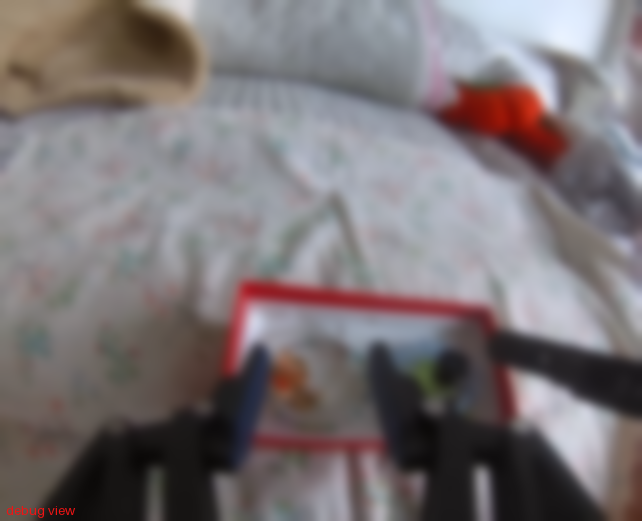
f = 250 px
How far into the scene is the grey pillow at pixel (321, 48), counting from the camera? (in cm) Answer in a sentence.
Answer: It's about 50.2 cm away.
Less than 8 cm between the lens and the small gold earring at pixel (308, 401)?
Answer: No
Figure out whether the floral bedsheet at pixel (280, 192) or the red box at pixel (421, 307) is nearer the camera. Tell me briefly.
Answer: The red box, by the look of it.
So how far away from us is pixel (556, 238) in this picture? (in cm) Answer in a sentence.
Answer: Its depth is about 41.7 cm.
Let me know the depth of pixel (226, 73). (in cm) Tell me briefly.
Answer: Around 54.6 cm.
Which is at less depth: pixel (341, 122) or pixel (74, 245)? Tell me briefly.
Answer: Going with pixel (74, 245).
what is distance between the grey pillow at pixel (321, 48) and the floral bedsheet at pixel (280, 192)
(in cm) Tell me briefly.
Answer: Looks like 41.3 cm.
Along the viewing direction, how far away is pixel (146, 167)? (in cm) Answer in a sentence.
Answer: Pixel (146, 167) sits about 32.5 cm away.
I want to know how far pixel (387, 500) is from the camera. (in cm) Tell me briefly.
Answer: Roughly 14.9 cm.
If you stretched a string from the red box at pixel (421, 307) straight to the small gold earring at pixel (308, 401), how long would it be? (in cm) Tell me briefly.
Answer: approx 9.6 cm
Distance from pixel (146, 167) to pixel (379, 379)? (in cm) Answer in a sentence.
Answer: I get 38.3 cm.
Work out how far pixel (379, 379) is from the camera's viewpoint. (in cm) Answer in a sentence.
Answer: That's 9.8 cm.
